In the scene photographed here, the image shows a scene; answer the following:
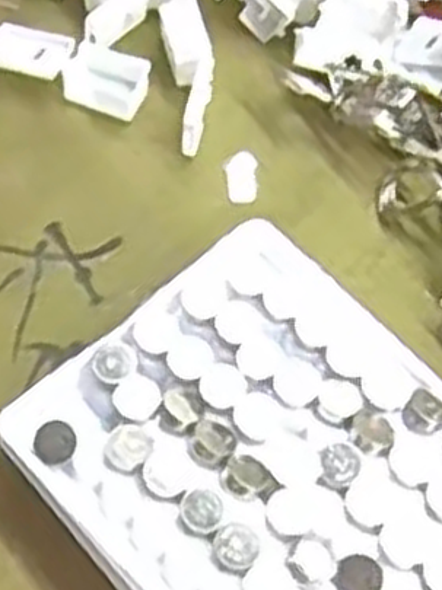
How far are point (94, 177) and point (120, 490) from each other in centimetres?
11.1

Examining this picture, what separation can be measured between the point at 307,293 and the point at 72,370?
6.6 cm

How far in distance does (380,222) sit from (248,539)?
0.386 ft

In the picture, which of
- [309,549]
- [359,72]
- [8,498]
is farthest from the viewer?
[359,72]

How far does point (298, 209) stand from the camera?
34.1 cm

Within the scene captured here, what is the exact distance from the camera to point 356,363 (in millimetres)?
291

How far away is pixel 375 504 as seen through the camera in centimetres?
27.4

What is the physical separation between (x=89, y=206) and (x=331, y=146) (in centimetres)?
8.1

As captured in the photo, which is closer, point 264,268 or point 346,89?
point 264,268

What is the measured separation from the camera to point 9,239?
13.03 inches

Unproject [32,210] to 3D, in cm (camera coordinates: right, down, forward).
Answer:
(-5.8, -2.6, 33.7)

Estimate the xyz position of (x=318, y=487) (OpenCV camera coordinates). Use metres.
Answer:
(0.023, 0.046, 0.275)

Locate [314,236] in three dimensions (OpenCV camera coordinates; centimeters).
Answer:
(2.8, -1.8, 33.8)

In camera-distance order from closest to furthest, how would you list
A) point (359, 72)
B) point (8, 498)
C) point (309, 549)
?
point (309, 549) → point (8, 498) → point (359, 72)

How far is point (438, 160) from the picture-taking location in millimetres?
347

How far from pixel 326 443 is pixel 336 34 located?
14.0cm

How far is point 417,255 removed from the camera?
13.26 inches

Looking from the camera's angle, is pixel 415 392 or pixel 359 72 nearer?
pixel 415 392

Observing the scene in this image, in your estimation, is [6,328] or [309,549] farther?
[6,328]

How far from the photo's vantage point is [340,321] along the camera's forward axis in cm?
29.8

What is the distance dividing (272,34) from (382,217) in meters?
0.079

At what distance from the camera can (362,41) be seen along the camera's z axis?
0.354m

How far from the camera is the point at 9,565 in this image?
0.937 ft
